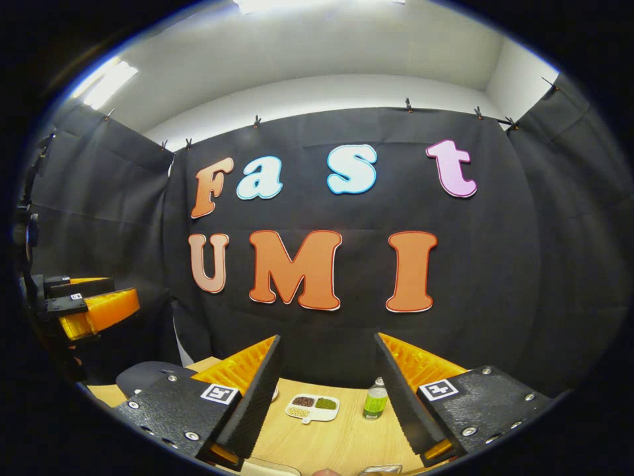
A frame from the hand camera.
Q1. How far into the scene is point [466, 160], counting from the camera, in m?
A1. 0.617

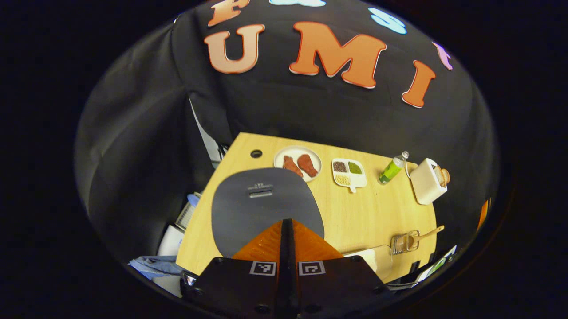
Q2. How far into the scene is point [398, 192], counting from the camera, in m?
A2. 0.520

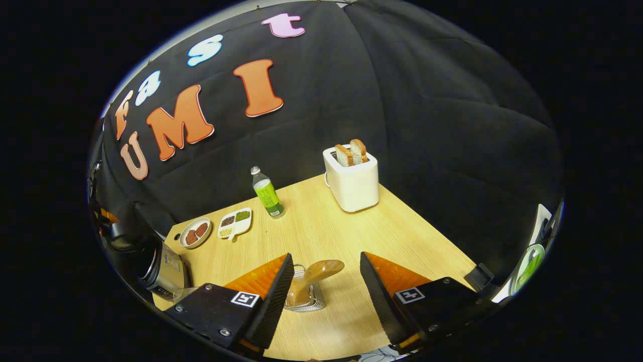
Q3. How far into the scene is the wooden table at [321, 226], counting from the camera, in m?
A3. 0.453

